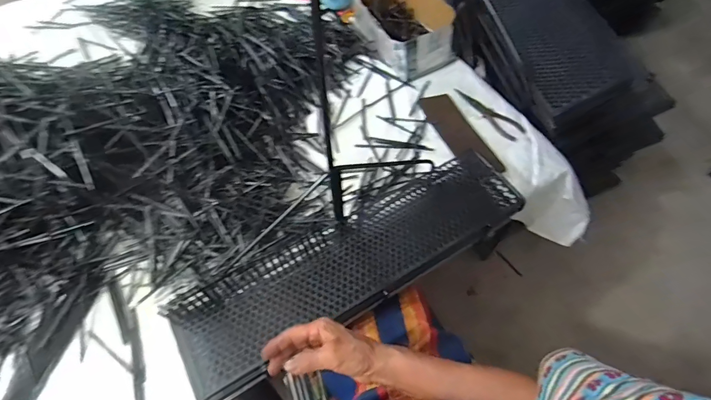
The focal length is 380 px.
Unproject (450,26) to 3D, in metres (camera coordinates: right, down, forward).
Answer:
(0.221, -0.402, 0.872)

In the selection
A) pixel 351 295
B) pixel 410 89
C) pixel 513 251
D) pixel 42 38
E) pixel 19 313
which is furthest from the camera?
pixel 513 251

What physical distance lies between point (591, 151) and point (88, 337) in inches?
55.25

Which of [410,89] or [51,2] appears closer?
[410,89]

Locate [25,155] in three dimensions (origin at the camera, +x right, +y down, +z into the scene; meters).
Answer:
(-0.536, -0.072, 0.615)

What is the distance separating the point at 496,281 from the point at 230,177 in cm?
96.5

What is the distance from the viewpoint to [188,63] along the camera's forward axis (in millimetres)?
874

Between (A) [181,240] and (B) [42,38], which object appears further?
(B) [42,38]

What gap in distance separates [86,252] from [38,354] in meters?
0.197

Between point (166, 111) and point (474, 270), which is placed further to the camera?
point (474, 270)

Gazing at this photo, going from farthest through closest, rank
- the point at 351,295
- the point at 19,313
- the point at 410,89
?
the point at 410,89, the point at 19,313, the point at 351,295

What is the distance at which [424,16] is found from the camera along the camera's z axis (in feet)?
3.600

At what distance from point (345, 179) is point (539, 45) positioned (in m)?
0.495

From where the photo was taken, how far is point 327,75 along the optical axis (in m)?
0.996

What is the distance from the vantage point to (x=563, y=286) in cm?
170.1

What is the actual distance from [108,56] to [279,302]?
0.903 m

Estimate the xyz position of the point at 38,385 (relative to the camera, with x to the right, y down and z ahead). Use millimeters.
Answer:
(-500, 293, 608)

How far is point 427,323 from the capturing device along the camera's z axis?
2.070 ft

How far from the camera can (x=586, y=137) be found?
1197 millimetres

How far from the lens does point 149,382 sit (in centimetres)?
61.6

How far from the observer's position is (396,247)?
64.8 cm

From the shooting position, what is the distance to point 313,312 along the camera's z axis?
587 millimetres

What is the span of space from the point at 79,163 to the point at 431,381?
65.5cm
